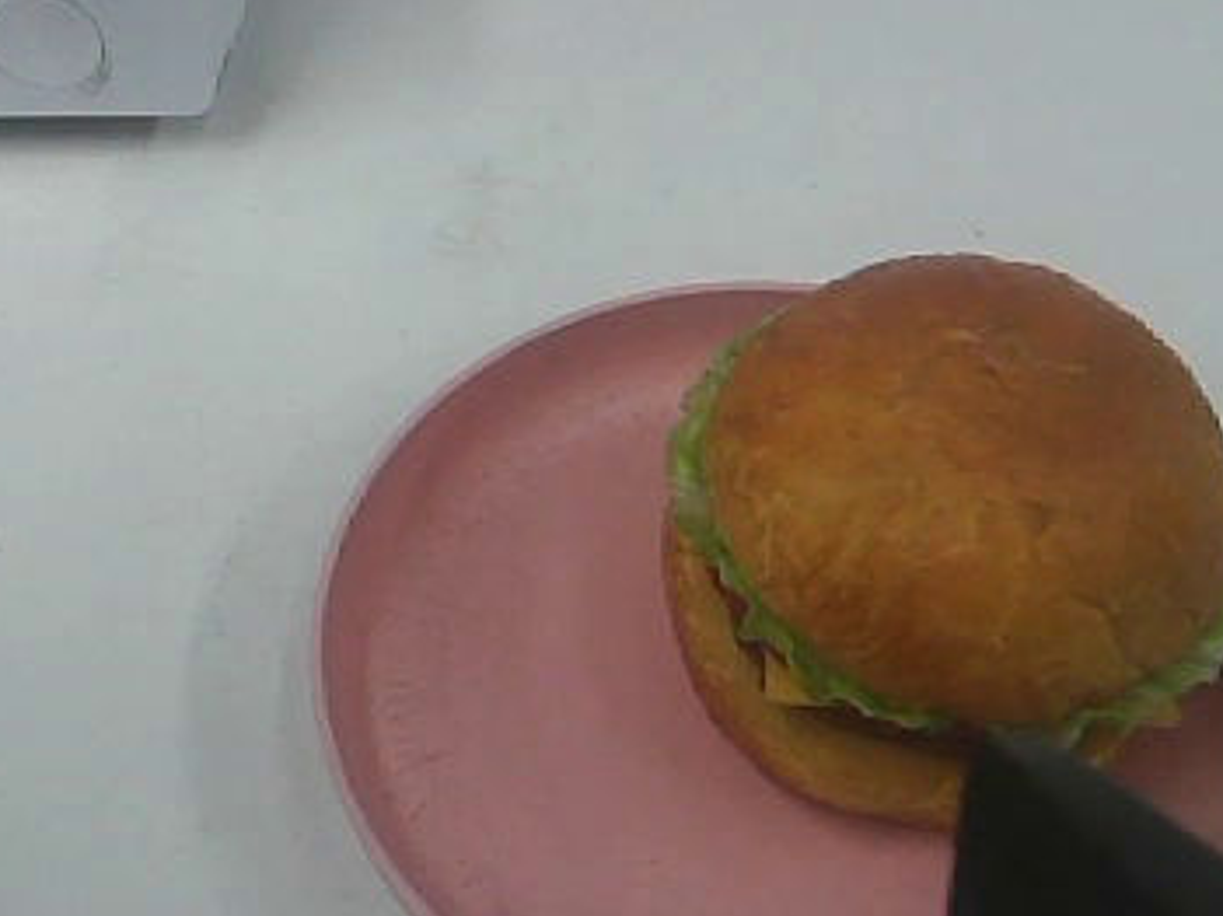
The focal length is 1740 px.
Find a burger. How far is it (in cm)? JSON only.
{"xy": [952, 536], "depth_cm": 32.4}
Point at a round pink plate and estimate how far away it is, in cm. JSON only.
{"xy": [497, 711], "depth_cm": 40.8}
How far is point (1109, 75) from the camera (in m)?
0.549
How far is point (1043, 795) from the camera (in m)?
0.106
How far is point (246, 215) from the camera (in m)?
0.527
